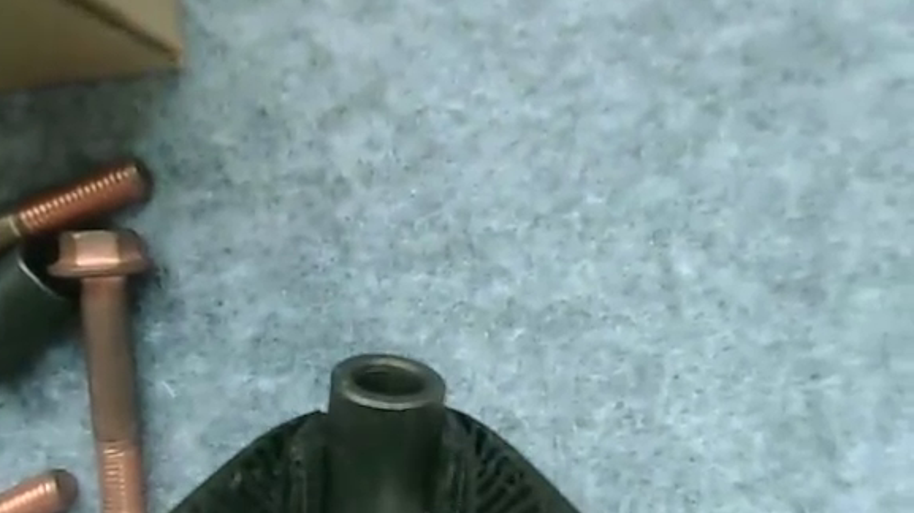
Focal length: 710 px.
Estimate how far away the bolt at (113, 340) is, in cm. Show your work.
Real size ≈ 6.1 cm
Endpoints: (92, 232), (145, 498)
Apparent size = √((145 - 92)² + (498 - 232)²) = 271 px
Distance from the camera = focal length · real size / apparent size = 710 · 6.1 / 271 = 16.0 cm
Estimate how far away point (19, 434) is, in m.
0.166
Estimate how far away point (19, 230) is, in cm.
15.4
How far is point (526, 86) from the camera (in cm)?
14.8
